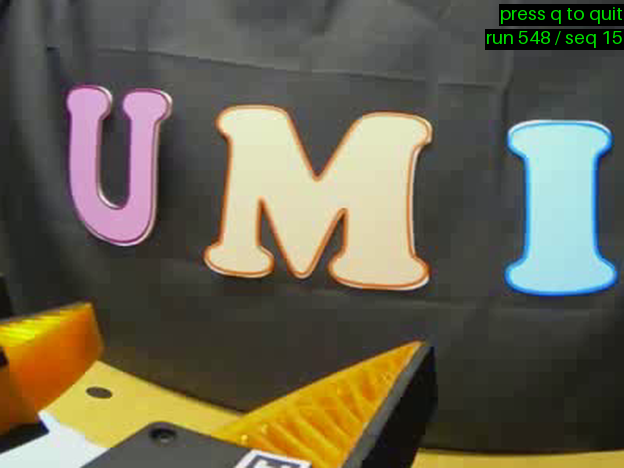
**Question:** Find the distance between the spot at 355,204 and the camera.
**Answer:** approximately 796 mm

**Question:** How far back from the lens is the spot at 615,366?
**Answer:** approximately 689 mm

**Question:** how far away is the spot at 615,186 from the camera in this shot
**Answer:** approximately 667 mm

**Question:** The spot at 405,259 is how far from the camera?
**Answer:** approximately 780 mm

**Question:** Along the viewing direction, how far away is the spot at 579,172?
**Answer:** approximately 683 mm

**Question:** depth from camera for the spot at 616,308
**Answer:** approximately 676 mm

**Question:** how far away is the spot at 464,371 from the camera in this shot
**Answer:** approximately 761 mm

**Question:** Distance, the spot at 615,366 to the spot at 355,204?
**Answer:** approximately 511 mm

